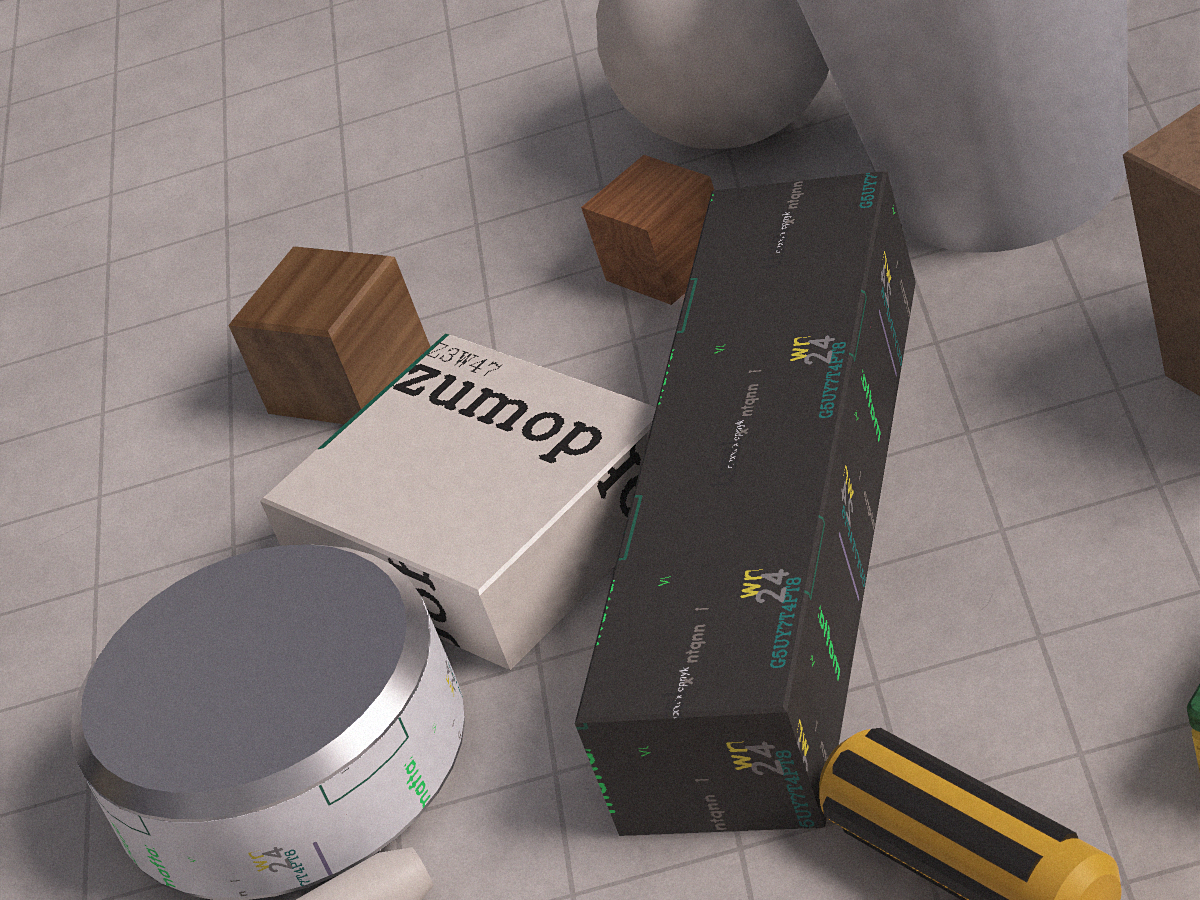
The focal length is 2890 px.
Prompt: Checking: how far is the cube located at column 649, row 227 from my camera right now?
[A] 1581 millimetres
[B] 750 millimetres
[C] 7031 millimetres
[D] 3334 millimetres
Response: [B]

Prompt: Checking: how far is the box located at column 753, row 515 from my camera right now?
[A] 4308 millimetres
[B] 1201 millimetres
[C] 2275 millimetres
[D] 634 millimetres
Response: [D]

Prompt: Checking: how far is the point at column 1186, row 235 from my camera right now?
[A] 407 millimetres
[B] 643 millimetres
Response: [B]

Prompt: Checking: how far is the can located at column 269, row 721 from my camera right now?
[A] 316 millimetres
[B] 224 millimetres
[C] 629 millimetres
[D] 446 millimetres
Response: [C]

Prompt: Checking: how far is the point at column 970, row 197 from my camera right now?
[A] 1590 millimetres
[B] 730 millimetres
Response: [B]

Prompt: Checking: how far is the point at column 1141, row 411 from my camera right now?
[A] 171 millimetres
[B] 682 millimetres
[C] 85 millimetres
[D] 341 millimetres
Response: [B]

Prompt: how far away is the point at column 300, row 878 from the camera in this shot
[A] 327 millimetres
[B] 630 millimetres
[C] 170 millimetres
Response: [B]

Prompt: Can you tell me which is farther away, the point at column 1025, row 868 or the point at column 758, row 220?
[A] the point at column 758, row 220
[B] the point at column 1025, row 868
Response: [A]

